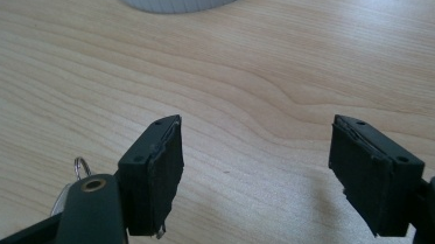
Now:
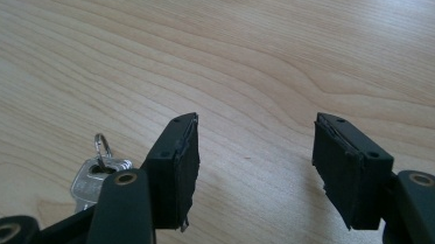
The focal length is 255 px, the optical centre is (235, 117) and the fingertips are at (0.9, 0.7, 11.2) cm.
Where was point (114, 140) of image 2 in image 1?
[95, 163]
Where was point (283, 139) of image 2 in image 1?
[260, 151]
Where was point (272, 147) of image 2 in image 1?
[249, 159]
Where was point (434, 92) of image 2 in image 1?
[397, 98]
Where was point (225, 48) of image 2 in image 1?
[202, 66]
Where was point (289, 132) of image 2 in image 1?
[266, 144]
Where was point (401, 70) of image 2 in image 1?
[367, 79]
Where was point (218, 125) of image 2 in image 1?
[197, 141]
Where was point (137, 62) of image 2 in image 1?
[116, 84]
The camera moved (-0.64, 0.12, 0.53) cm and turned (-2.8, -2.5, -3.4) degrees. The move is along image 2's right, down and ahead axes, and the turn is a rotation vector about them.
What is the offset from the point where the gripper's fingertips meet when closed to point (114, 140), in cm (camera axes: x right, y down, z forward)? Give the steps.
In image 1: (95, 163)
Lens distortion: small
Corrected for the turn = (95, 163) rotated by (2.8, 2.5, 3.4) degrees = (108, 142)
Parallax in x = 108 - 114 = -6 px, too small to triangulate
Estimated depth: about 14.0 cm
Right of the camera = (x - centre x) * depth / focal length = (114 - 235) * 14.0 / 255 = -6.6 cm
Down from the camera = (y - centre y) * depth / focal length = (140 - 117) * 14.0 / 255 = 1.3 cm
From the fingertips = (right, down, depth) - fingertips = (-6.6, 1.3, 14.0) - (0.9, 0.7, 11.2) = (-7.5, 0.6, 2.8) cm
If I closed now, would that point be between the fingertips? no
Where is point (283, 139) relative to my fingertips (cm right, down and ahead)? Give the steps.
In image 1: (260, 151)
Lens distortion: small
Corrected for the turn = (260, 151) rotated by (2.8, 2.5, 3.4) degrees = (269, 140)
Parallax in x = 269 - 283 = -14 px
Pixels from centre = 269 - 235 = 34 px
Depth = (focal length * move right - pixels from centre * move ahead) / parallax = (255 * (-0.64) - 34 * 0.53) / (-14) = (-163.2 - 18.02) / (-14) = -181.22 / (-14) = 12.9 cm
Right of the camera = (x - centre x) * depth / focal length = (283 - 235) * 12.9 / 255 = 2.4 cm
Down from the camera = (y - centre y) * depth / focal length = (139 - 117) * 12.9 / 255 = 1.1 cm
From the fingertips = (right, down, depth) - fingertips = (2.4, 1.1, 12.9) - (0.9, 0.7, 11.2) = (1.5, 0.4, 1.7) cm
If I closed now, would that point be between the fingertips? maybe
